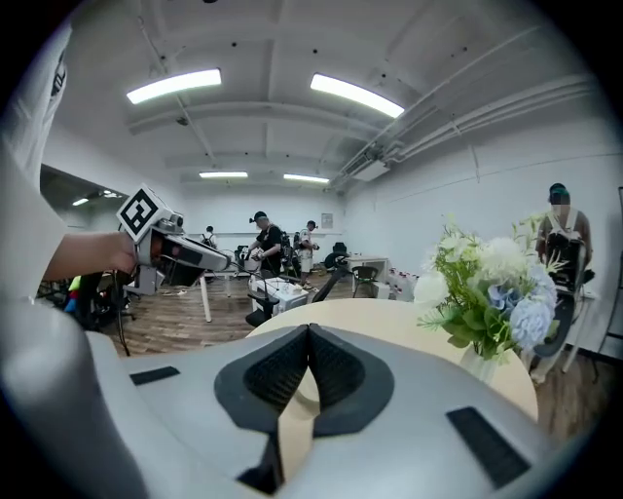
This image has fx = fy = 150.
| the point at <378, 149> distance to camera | 2.58 metres |
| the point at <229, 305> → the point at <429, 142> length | 4.28 metres |
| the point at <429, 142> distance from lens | 1.62 metres |
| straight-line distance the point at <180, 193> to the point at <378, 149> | 5.51 metres |
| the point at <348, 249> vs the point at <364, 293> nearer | the point at <364, 293> |
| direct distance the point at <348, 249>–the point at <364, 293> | 2.20 metres |
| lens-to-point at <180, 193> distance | 3.47 metres |
